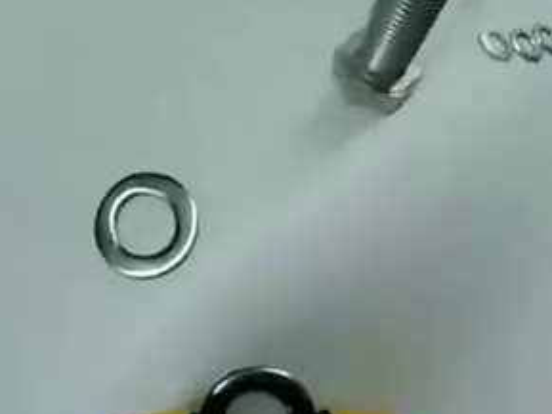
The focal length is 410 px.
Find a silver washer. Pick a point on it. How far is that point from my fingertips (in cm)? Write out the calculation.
Where the fingertips would meet: pixel (243, 390), depth ≈ 12.4 cm
Silver washer: pixel (127, 264), depth ≈ 13.2 cm
Ahead = object depth - fingertip depth = 13.2 - 12.4 = 0.8 cm
Right of the fingertips ≈ -3.9 cm
Down from the fingertips ≈ -4.0 cm
Straight-line distance = √(ahead² + right² + down²) = √(0.8² + (-3.9)² + (-4.0)²) = 5.6 cm
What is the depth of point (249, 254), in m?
0.132
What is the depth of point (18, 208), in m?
0.136
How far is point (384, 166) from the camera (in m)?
0.137
